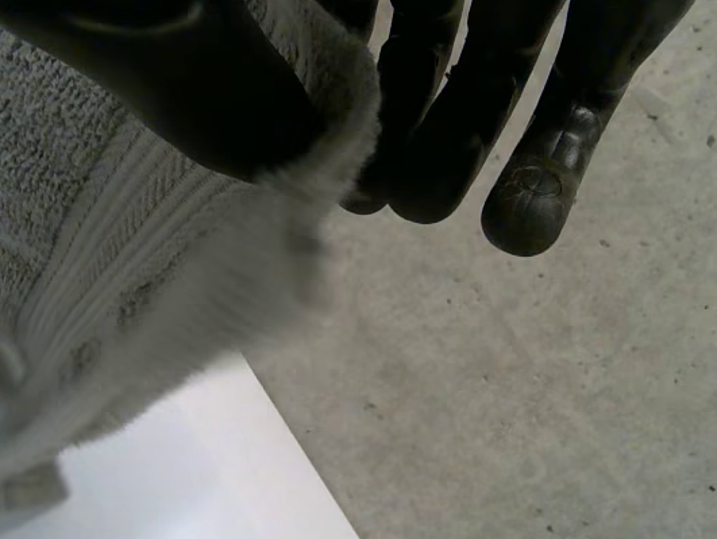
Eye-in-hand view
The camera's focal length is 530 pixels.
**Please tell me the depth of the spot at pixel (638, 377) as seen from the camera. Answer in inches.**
I'd say 23.3 in.

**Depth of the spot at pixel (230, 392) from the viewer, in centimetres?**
Maybe 62.2 cm.

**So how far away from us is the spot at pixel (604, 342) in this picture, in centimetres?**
Around 59.7 cm.

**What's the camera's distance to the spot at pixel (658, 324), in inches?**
Estimated at 22.9 in.

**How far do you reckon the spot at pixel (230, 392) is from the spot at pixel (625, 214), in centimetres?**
approx 49.0 cm

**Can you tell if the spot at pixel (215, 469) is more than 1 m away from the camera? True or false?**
False

